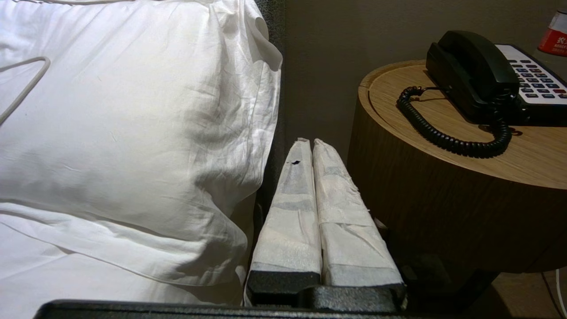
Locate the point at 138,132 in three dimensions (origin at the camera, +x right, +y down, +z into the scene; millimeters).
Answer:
(-141, -30, 277)

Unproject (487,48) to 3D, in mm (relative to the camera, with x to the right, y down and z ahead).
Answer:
(302, -171, 428)

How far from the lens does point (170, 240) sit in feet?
0.881

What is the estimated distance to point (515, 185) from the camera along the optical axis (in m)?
0.306

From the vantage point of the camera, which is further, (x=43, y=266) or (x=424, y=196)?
(x=424, y=196)

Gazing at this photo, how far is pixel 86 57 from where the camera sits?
332mm

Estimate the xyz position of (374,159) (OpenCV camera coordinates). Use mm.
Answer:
(132, -6, 428)

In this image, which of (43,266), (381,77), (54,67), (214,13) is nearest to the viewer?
(43,266)

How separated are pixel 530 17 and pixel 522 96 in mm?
371

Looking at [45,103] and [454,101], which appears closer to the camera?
[45,103]

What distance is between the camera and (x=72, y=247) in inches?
9.95

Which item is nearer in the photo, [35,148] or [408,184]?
[35,148]

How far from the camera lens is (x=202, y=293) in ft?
0.953

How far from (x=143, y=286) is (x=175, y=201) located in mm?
75

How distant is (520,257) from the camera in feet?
1.199

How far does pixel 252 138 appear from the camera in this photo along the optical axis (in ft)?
1.329

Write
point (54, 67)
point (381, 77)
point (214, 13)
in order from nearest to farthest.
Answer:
point (54, 67) < point (214, 13) < point (381, 77)

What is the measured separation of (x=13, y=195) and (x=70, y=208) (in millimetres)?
57

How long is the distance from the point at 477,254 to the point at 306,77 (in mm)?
529

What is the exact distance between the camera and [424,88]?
1.495 ft

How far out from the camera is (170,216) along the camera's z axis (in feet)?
0.868

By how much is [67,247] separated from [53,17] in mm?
315

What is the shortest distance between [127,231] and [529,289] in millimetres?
1033
